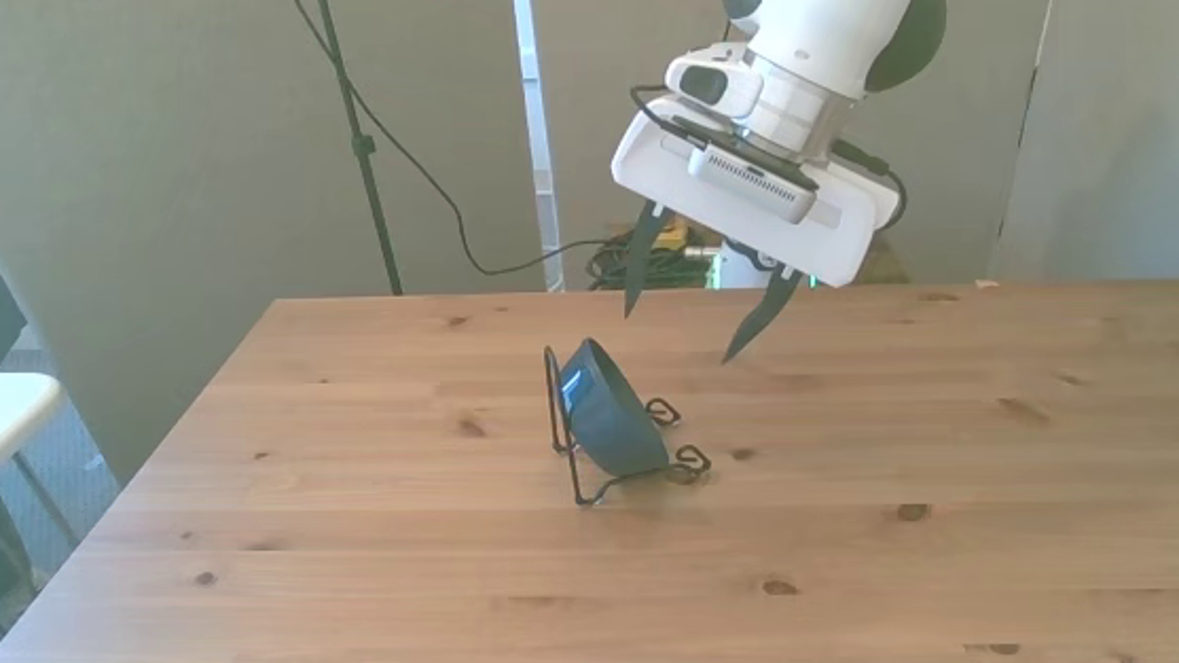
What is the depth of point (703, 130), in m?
0.590
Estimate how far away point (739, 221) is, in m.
0.614
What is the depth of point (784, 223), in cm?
60.8
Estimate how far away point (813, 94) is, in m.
0.549
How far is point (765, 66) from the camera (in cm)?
55.5
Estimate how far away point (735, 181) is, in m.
0.605
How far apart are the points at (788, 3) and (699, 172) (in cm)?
12.8
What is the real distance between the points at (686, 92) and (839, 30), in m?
0.108
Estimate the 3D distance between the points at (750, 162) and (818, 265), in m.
0.091
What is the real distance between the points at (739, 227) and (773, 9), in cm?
15.0
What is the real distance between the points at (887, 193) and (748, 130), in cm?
11.5
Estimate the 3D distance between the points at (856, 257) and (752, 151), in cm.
10.9
